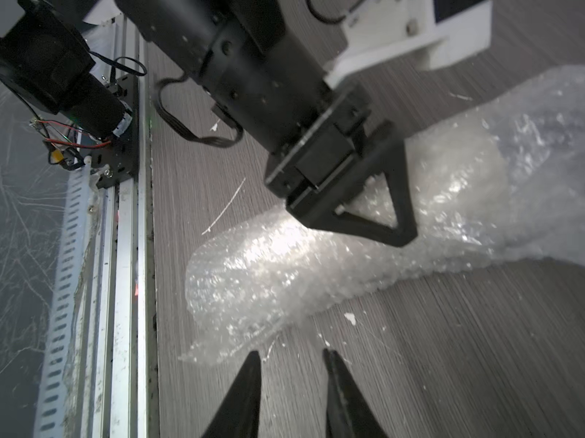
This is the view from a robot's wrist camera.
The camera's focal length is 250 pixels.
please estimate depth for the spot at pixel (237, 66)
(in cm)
Depth: 12.1 centimeters.
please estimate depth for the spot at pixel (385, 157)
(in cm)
Depth: 12.1 centimeters.
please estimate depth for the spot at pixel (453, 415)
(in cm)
Depth: 16.8 centimeters.
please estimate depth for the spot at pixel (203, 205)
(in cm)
Depth: 30.0 centimeters.
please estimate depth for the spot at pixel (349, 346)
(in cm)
Depth: 20.1 centimeters.
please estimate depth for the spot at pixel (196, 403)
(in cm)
Depth: 22.0 centimeters.
